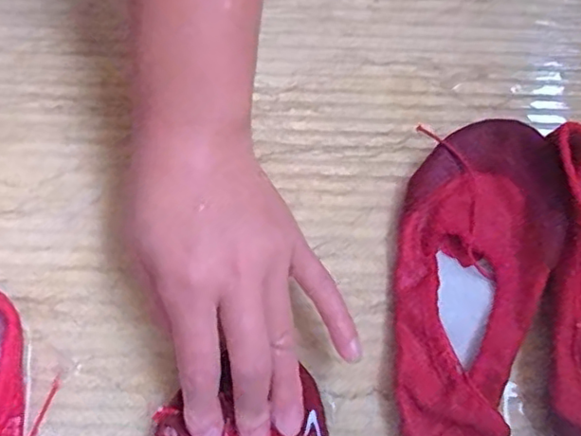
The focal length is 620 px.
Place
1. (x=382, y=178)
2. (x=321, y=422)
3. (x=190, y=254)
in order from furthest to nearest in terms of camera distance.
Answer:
1. (x=382, y=178)
2. (x=321, y=422)
3. (x=190, y=254)

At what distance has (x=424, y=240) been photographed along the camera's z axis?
31.3cm

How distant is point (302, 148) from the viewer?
0.34 meters

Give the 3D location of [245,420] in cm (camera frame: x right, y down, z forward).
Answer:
(-2.0, 9.1, 27.8)

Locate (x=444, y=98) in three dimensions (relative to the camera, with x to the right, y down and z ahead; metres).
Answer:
(0.087, -0.067, 0.348)

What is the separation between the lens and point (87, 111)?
0.35m

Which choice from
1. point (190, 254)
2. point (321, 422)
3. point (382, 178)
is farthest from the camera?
point (382, 178)

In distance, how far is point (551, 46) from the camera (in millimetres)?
360

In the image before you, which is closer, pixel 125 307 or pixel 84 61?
pixel 125 307

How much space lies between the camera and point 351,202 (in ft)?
1.09

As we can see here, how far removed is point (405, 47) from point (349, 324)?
0.559ft

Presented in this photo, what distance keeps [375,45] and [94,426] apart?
0.25m

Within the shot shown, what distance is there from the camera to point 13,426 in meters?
0.30

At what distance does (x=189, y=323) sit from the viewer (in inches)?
10.42

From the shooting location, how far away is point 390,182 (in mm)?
332

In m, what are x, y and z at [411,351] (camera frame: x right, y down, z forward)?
(0.059, 0.064, 0.295)

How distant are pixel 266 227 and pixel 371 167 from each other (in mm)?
83

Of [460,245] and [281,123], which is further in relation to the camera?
[281,123]

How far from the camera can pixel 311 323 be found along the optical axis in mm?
309

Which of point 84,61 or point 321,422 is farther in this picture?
point 84,61

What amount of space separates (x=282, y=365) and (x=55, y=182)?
0.16m

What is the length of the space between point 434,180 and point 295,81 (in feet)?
0.32

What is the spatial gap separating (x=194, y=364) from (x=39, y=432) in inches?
3.68
